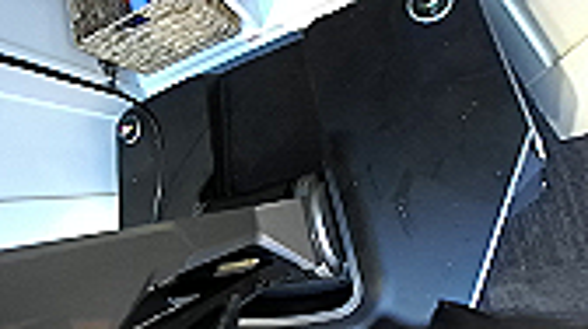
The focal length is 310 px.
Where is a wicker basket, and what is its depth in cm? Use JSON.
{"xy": [141, 40], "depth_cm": 66.3}
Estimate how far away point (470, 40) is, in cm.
37.2
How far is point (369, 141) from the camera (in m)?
0.403
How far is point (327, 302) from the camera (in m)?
0.387
